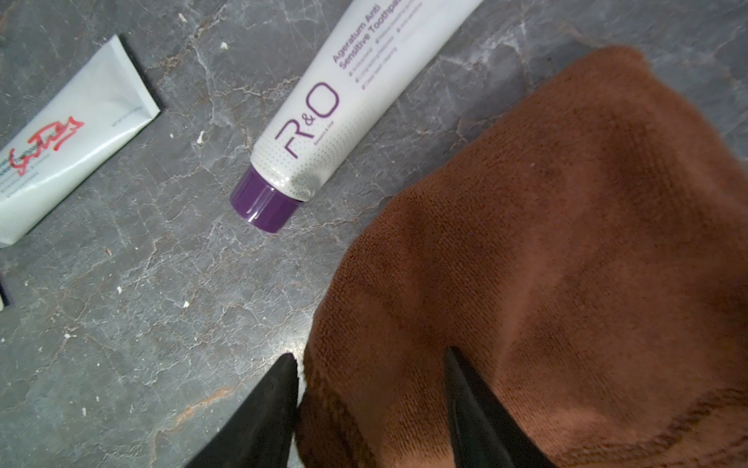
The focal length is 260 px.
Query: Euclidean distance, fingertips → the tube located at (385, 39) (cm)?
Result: Approximately 12.1 cm.
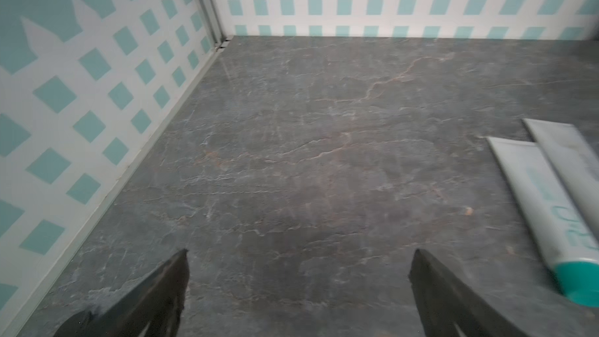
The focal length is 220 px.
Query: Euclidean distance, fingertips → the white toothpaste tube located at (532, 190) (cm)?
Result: Approximately 26.5 cm.
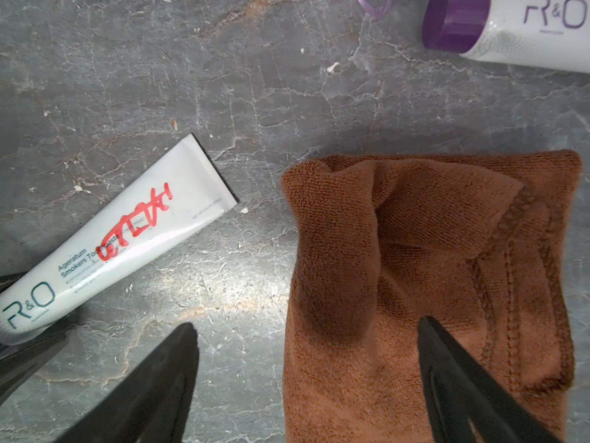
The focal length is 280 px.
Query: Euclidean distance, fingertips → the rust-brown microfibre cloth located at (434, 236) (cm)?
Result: Approximately 7.1 cm.
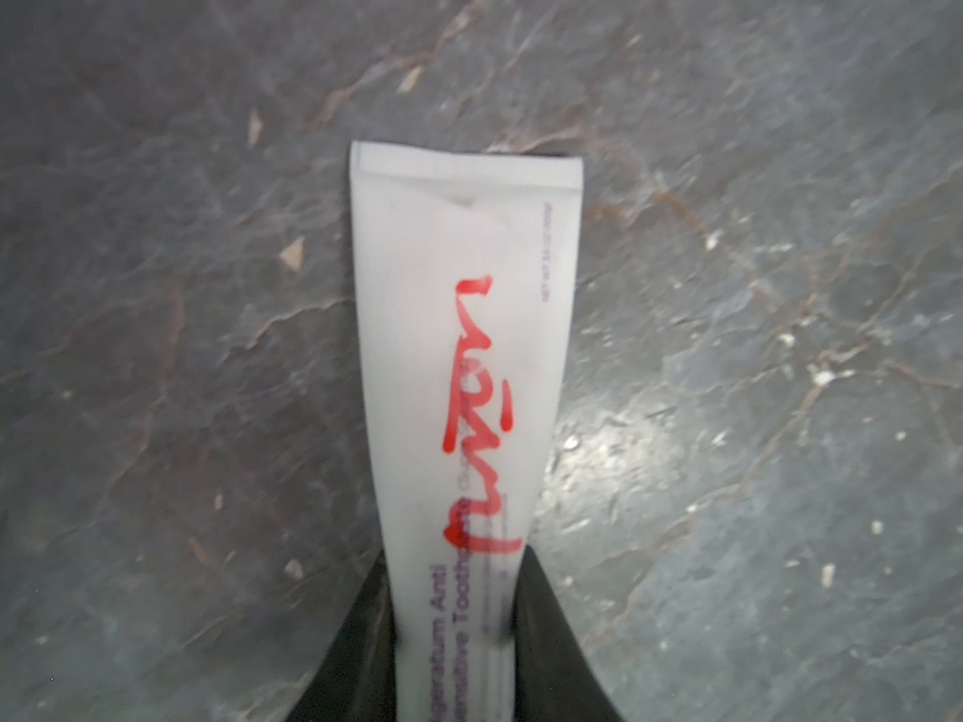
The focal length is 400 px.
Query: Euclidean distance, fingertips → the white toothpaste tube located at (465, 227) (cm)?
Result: Approximately 7.6 cm.
